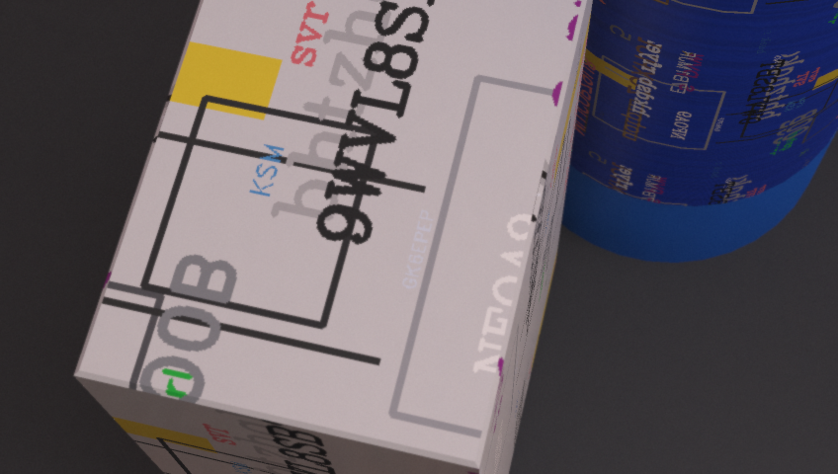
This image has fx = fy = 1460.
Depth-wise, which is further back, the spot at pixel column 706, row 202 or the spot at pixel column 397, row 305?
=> the spot at pixel column 706, row 202
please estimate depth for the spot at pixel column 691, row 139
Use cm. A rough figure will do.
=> 32 centimeters
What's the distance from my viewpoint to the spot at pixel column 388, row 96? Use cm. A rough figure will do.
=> 24 centimeters
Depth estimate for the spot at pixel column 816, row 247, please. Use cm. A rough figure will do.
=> 40 centimeters
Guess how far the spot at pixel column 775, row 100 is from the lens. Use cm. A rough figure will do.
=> 31 centimeters
